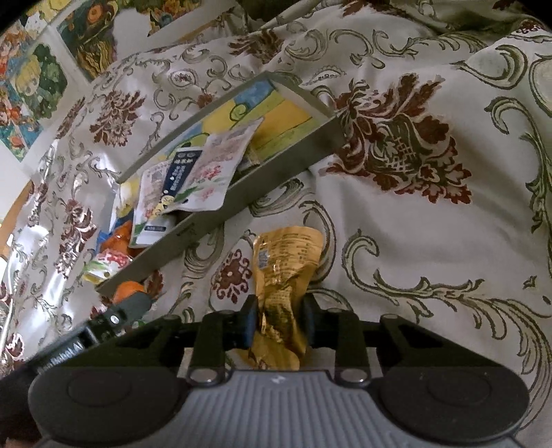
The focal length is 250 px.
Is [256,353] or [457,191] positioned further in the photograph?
[457,191]

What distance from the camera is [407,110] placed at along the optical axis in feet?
0.570

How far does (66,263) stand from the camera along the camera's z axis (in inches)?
14.79

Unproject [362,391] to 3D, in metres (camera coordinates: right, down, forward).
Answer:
(0.019, 0.035, 0.049)

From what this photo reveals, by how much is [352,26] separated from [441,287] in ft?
1.114

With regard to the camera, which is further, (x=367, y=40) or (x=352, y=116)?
(x=367, y=40)

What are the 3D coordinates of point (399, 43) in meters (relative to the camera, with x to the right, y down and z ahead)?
(0.147, -0.241, 0.220)

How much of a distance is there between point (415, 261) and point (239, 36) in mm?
614

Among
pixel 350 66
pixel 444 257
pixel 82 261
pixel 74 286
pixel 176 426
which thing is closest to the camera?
pixel 176 426

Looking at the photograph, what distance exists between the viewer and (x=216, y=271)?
0.721ft

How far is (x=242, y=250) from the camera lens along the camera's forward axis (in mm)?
208

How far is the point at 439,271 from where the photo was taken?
14.5 cm

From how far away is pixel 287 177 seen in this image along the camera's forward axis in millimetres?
246

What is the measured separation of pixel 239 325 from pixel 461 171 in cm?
19.1

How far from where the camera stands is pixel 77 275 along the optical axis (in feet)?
1.124

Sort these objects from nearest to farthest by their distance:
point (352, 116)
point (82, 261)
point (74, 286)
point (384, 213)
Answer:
point (384, 213) → point (352, 116) → point (74, 286) → point (82, 261)

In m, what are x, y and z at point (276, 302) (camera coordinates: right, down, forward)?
(-0.002, 0.033, 0.132)

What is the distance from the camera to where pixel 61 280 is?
361 millimetres

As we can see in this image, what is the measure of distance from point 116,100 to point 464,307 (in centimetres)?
71.6

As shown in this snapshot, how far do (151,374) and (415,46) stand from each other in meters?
0.353

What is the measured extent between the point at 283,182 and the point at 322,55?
0.240 m

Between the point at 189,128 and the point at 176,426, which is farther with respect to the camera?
the point at 189,128

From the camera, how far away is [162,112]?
17.25 inches
